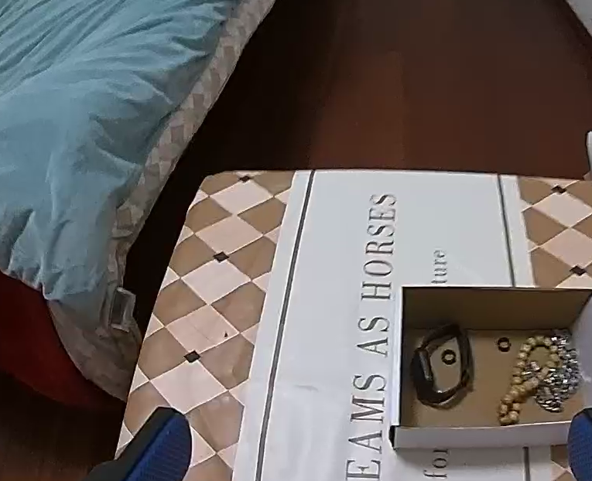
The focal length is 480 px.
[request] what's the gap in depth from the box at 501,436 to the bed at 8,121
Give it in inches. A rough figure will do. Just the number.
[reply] 7
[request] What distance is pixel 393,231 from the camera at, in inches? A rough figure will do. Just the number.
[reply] 20
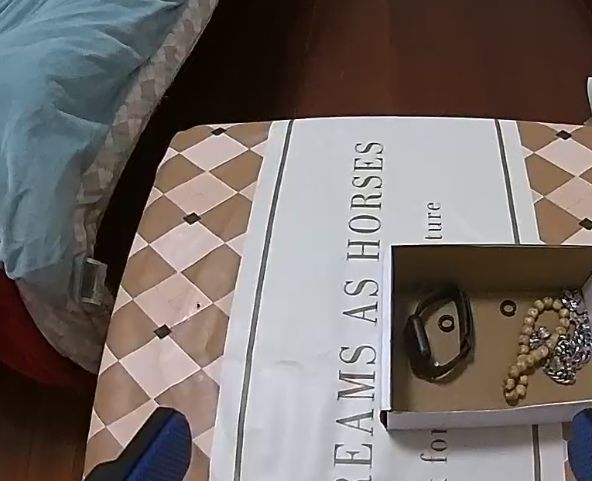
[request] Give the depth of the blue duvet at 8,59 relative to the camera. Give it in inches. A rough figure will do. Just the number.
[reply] 18
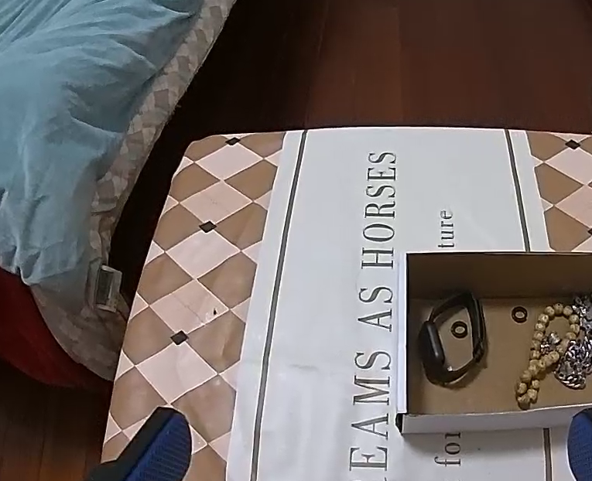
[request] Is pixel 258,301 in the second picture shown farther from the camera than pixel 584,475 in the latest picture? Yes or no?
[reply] yes
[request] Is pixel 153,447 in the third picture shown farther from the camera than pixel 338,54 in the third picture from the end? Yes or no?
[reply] no
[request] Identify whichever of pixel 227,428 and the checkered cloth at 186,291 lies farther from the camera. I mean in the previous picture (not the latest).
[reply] checkered cloth at 186,291
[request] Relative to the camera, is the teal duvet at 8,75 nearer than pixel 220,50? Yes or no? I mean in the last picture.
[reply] yes
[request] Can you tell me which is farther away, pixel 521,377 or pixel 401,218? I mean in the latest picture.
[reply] pixel 401,218
